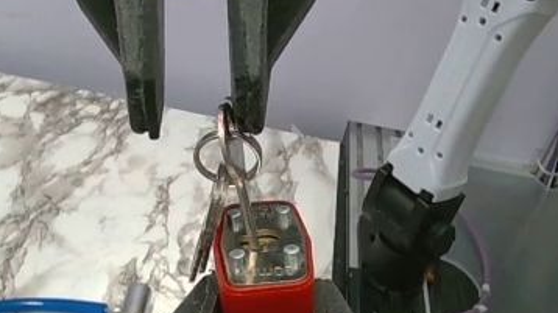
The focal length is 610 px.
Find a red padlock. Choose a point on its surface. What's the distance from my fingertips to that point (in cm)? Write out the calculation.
Where the fingertips would meet: at (271, 294), depth ~ 14.9 cm
Red padlock: at (267, 284), depth ~ 11.3 cm
Forward = object depth - fingertip depth = 11.3 - 14.9 = -3.6 cm
Right of the fingertips ~ 0.1 cm
Down from the fingertips ~ -0.6 cm
Distance = sqrt(forward**2 + right**2 + down**2) = sqrt((-3.6)**2 + 0.1**2 + (-0.6)**2) = 3.7 cm
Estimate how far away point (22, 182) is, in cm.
68.8
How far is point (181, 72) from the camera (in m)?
0.857
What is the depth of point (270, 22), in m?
0.151
